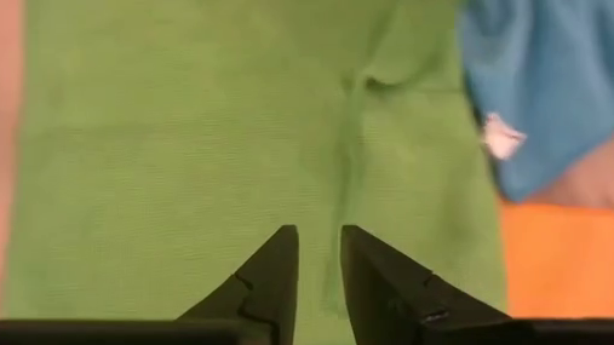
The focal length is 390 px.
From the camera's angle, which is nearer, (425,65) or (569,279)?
(569,279)

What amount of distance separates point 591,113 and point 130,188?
28.7 cm

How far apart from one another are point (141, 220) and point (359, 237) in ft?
0.542

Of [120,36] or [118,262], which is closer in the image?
[118,262]

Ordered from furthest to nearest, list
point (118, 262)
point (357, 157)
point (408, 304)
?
1. point (357, 157)
2. point (118, 262)
3. point (408, 304)

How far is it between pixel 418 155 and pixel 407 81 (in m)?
0.055

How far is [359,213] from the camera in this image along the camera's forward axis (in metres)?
0.241

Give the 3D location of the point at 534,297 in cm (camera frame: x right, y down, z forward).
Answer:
(13.2, 7.3, 23.5)

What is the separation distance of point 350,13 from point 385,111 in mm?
82

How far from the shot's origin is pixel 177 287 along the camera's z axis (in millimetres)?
211

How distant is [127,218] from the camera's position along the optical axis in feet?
0.718

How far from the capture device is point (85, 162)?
22.5cm

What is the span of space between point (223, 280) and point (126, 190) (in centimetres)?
7.8

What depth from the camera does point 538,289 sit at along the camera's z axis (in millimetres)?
237

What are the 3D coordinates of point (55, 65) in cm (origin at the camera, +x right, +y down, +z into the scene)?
(-16.4, -6.9, 24.2)

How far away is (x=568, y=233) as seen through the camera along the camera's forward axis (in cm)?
25.3

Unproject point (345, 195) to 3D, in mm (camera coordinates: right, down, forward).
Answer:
(23, 14, 243)

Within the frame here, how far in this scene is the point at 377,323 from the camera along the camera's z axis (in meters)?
0.077

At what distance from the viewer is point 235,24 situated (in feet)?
0.896

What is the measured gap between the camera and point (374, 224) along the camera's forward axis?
9.47 inches

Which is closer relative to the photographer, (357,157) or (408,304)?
(408,304)

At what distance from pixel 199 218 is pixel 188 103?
0.076 metres

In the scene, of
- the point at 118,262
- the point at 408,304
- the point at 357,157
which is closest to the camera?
the point at 408,304
